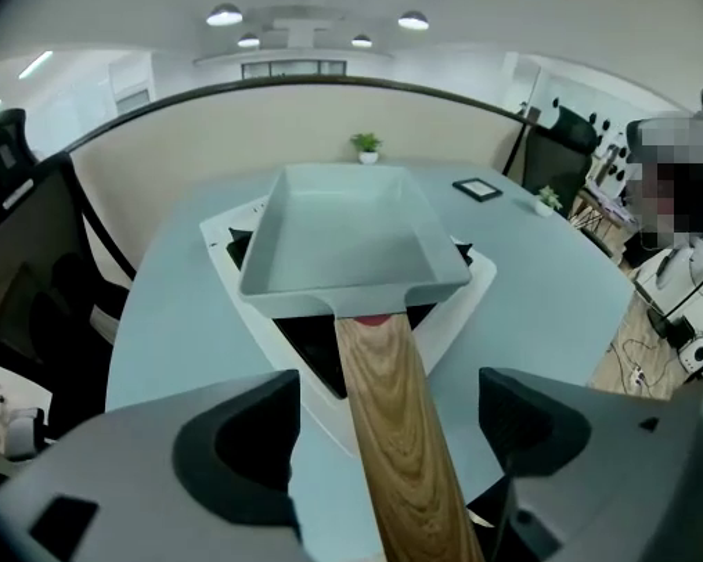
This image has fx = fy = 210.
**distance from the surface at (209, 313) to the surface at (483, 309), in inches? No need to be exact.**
15 inches

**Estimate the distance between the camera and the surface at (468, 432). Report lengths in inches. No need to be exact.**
7 inches

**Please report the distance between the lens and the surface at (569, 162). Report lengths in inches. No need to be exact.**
25 inches

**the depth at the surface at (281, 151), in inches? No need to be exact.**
23 inches

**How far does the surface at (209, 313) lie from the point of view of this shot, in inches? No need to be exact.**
11 inches

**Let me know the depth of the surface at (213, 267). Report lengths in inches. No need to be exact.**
13 inches

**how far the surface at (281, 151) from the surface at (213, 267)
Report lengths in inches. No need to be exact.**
18 inches

